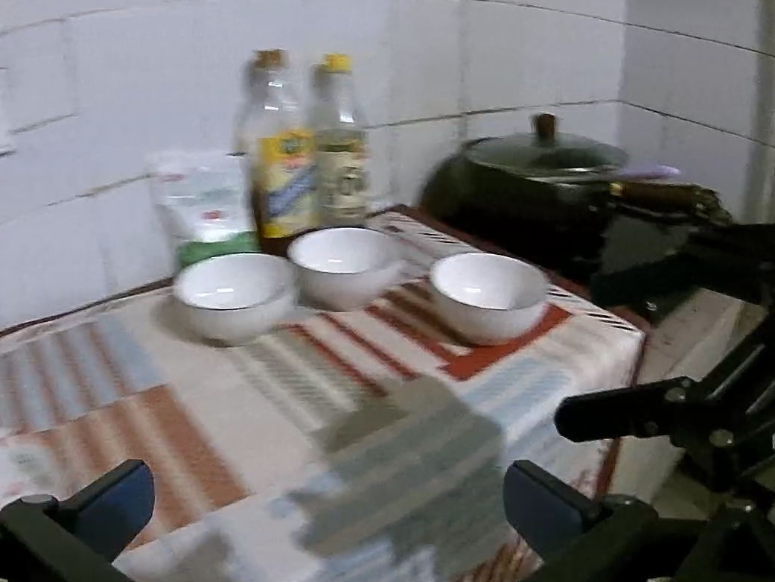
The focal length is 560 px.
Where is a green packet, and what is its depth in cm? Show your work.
Position in the image: (198, 190)
Opposite edges: (160, 211), (247, 197)
Size in pixels = √((247 - 160)² + (211 - 197)²) = 88 px
Physical size ≈ 10.7 cm
Distance = focal length · physical size / size in pixels = 560 · 10.7 / 88 = 68.1 cm
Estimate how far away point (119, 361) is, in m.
0.525
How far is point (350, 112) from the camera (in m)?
0.677
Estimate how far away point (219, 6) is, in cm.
56.5
